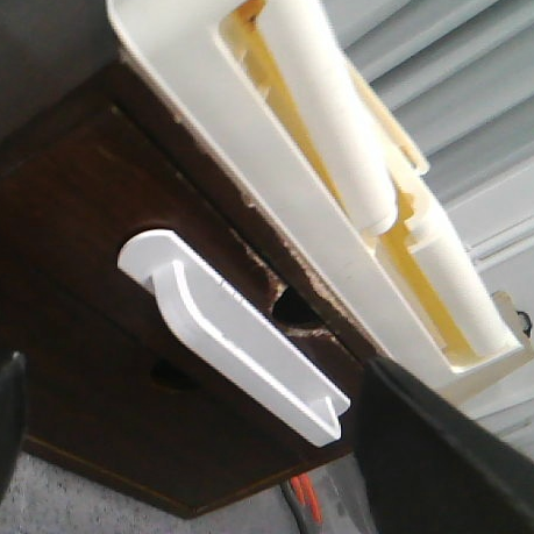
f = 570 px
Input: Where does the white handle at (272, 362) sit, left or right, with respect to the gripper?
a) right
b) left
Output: a)
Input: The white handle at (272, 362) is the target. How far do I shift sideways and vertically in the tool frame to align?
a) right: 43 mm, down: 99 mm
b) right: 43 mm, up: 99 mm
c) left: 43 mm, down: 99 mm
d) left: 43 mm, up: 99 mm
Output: a)
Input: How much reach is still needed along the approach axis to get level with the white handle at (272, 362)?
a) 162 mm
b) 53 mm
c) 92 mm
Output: a)
